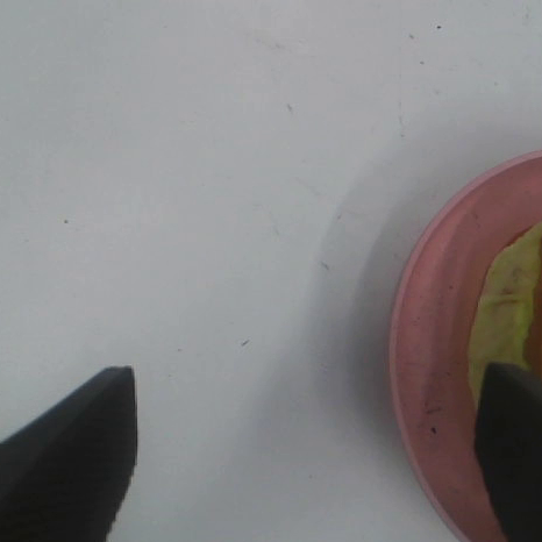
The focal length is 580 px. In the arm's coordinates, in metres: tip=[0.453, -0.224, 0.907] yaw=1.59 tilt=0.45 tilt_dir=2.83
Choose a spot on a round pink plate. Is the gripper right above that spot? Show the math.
Round pink plate: at (536, 185)
Spot straight below the gripper: (248, 342)
Offset right in the picture ≈ 0.143 m
Offset up in the picture ≈ 0.078 m
Picture right, in the arm's axes = (cos(yaw), sin(yaw)) = (cos(1.59), sin(1.59)) = (-0.019, 1.000)
Picture up, in the arm's axes = (-sin(yaw), cos(yaw)) = (-1.000, -0.019)
Move = offset right · picture right + offset up · picture up = 0.143 · (-0.019, 1.000) + 0.078 · (-1.000, -0.019) = (-0.081, 0.142) m
Goal = tip + move = (0.453, -0.224) + (-0.081, 0.142) = (0.372, -0.082) m
Distance to move = √((-0.081)² + 0.142²) = 0.163 m
Lined up (within 0.02 m)? 0.163 ≥ 0.02, so no
